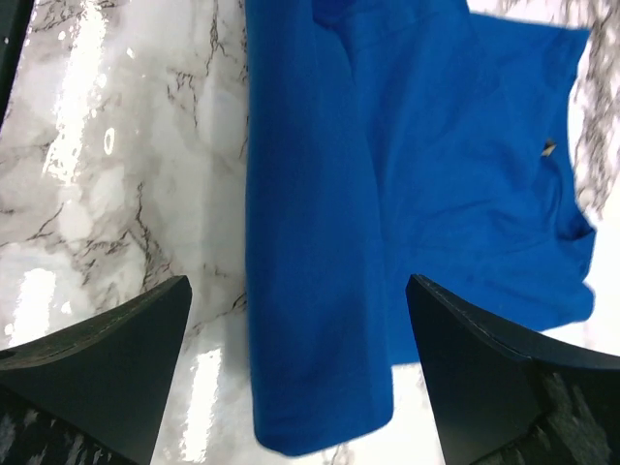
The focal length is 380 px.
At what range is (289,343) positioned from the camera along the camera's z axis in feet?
0.560

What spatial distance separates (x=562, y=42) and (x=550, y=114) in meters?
0.063

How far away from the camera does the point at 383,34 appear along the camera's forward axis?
23.7 cm

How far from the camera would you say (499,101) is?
0.270m

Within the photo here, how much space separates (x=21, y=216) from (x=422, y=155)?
0.223 meters

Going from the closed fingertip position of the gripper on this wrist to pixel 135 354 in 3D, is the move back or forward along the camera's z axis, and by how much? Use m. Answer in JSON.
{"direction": "back", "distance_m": 0.045}

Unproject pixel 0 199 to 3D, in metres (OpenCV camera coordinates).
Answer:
(-0.139, -0.016, 0.167)

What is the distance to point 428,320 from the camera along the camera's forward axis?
0.125m

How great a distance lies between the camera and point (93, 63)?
0.595 ft

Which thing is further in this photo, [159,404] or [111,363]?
[159,404]

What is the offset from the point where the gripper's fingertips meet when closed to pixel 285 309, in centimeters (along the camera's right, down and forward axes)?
(-0.6, 1.4, 2.1)

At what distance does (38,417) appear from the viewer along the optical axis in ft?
0.224

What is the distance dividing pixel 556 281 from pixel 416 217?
0.446 feet

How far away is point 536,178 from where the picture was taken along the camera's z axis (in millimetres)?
288

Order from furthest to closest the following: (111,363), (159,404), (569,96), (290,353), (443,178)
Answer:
(569,96)
(443,178)
(290,353)
(159,404)
(111,363)

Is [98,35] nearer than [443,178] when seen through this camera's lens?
Yes

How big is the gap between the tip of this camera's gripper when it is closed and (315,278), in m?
0.026

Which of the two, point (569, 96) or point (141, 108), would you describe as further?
point (569, 96)

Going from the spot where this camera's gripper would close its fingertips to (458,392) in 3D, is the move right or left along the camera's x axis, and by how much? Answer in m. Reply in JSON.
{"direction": "right", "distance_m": 0.044}

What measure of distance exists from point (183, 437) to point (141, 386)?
108mm

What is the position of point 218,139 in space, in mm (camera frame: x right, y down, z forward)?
(-50, -51, 203)

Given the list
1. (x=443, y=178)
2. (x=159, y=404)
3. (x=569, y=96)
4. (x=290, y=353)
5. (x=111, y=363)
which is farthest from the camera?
(x=569, y=96)

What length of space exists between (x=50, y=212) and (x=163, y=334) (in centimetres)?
9.8

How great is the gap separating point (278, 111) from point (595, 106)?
30.7 cm

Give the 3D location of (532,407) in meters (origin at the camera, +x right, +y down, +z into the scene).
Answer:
(0.038, 0.030, 0.066)

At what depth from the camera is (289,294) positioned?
0.559 feet

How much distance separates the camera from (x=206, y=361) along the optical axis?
20.0 cm
